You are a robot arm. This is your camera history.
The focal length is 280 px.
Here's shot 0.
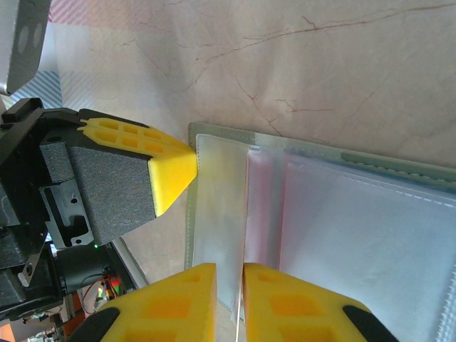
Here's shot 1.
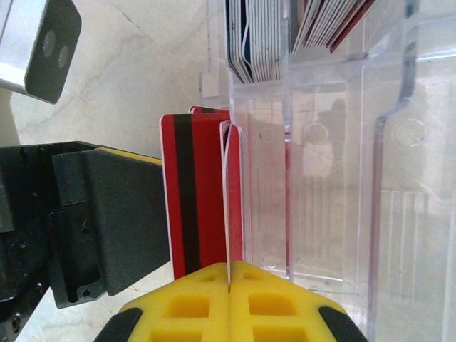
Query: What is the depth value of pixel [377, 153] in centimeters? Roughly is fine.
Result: 13
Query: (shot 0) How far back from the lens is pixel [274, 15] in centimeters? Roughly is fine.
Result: 11
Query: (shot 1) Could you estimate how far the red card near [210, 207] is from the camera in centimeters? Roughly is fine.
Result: 9
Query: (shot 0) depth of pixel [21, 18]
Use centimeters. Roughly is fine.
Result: 10
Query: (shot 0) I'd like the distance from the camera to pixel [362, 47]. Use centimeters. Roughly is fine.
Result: 9
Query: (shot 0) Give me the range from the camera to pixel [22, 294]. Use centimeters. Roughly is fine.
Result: 12
